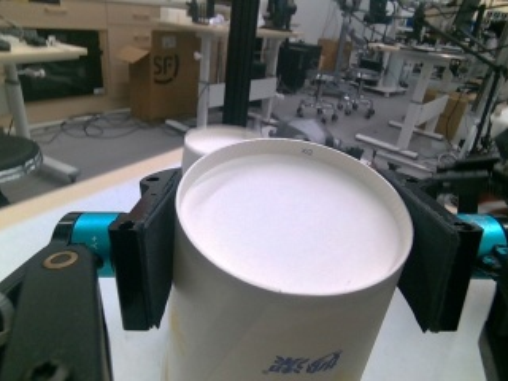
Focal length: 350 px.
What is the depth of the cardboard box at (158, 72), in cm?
243.4
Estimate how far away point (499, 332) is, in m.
0.070
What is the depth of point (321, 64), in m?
4.397
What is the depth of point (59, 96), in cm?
246.0
